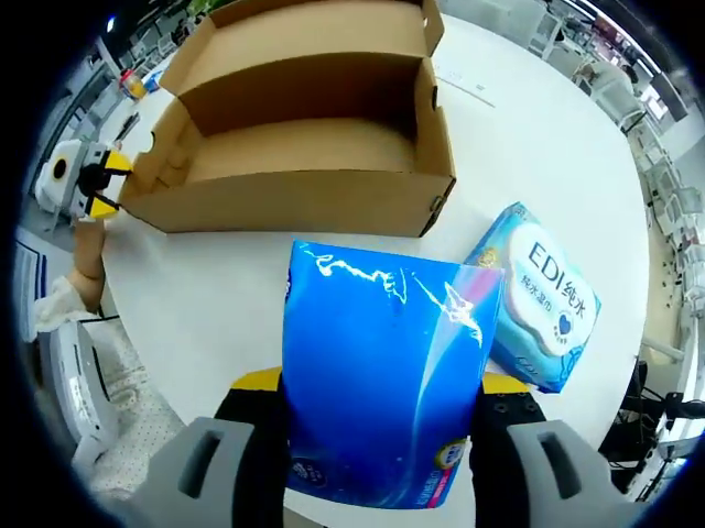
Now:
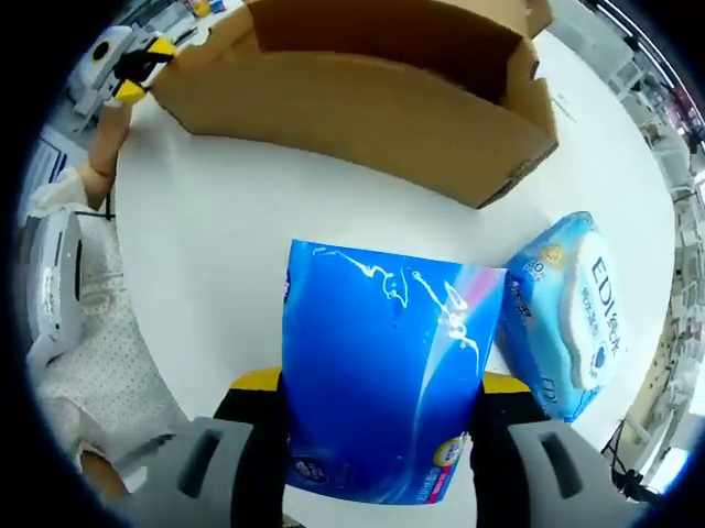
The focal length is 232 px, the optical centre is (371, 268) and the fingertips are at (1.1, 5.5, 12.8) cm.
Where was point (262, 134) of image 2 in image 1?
[228, 226]
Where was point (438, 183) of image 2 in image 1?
[380, 227]
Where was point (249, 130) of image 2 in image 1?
[216, 224]
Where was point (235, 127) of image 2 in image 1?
[203, 224]
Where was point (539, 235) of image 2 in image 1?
[481, 238]
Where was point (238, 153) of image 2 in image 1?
[213, 244]
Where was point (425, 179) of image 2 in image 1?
[369, 228]
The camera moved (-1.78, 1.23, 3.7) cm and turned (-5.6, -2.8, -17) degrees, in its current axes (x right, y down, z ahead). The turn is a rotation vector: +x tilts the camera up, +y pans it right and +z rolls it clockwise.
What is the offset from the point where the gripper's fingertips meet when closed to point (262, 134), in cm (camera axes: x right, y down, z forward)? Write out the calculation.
Same point in image 1: (228, 226)
Lens distortion: too large to triangulate
Depth by eye ≈ 14.5 cm
Right of the camera ≈ -8.6 cm
Down from the camera ≈ -10.5 cm
Offset = (right, down, depth) - fingertips = (-8.6, -10.5, 14.5) - (1.1, 5.5, 12.8) = (-9.7, -16.0, 1.7) cm
Would closing now pinch that exact spot? no
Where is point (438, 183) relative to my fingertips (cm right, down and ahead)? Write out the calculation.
Same point in image 1: (380, 227)
Lens distortion: too large to triangulate
Depth by eye ≈ 14.4 cm
Right of the camera ≈ 4.5 cm
Down from the camera ≈ -5.7 cm
Offset = (right, down, depth) - fingertips = (4.5, -5.7, 14.4) - (1.1, 5.5, 12.8) = (3.4, -11.2, 1.6) cm
Would closing now pinch that exact spot? no
